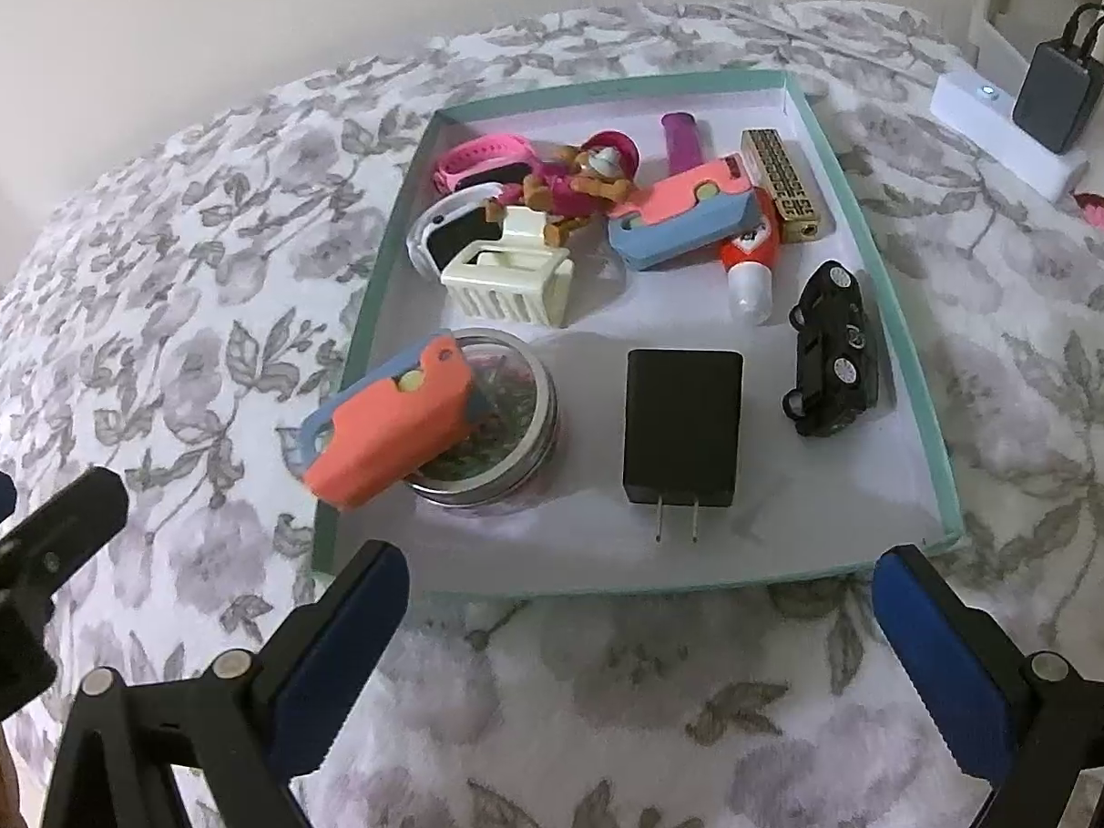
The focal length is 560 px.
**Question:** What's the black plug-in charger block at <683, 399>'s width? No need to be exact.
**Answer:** around 0.04 metres

